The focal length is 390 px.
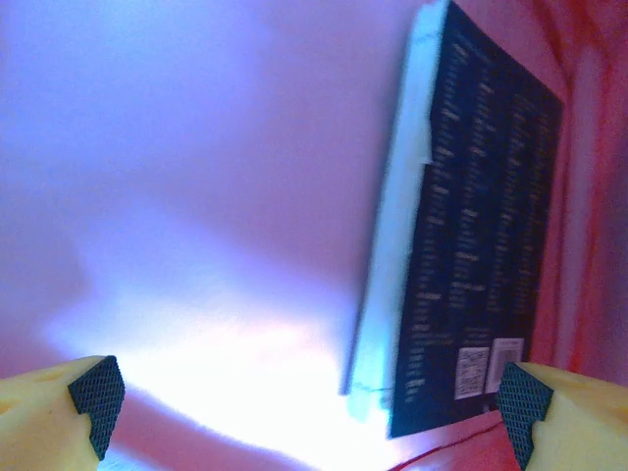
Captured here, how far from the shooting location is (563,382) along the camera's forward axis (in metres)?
0.08

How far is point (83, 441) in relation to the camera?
0.08 metres

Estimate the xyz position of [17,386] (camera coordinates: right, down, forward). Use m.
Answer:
(-0.057, 0.029, 0.075)

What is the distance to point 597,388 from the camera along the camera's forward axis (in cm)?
7.6

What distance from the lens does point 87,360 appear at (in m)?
0.09

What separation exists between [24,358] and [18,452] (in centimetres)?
6.6

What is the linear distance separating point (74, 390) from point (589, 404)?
0.323 ft

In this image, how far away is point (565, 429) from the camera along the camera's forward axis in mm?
72

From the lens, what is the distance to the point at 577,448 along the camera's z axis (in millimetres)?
69

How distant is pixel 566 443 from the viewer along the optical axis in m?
0.07

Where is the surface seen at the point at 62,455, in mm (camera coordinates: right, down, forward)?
(-47, 42, 74)

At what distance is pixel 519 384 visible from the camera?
3.39 inches

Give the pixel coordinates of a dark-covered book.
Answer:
(481, 246)
